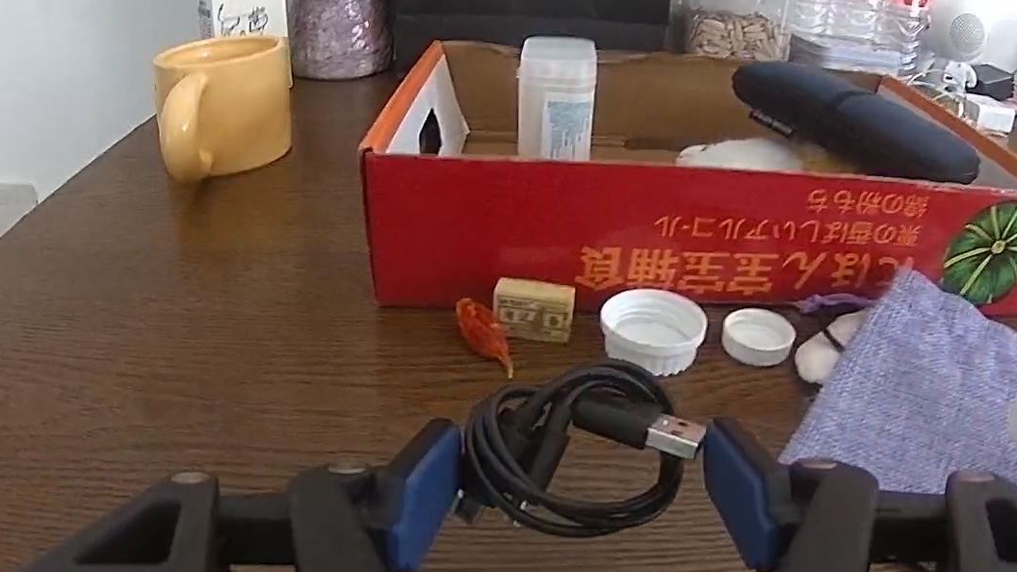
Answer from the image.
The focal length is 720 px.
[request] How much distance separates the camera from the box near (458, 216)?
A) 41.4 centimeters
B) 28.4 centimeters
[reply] B
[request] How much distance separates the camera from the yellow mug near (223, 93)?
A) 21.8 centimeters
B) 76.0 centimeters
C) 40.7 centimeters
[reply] C
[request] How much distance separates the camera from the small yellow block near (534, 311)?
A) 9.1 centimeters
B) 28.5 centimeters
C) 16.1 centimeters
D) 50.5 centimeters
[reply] B
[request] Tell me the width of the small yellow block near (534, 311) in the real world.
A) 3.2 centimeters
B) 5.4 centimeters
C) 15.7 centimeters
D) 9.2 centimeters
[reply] A
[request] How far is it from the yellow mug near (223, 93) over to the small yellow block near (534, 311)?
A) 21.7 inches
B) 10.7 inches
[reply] B
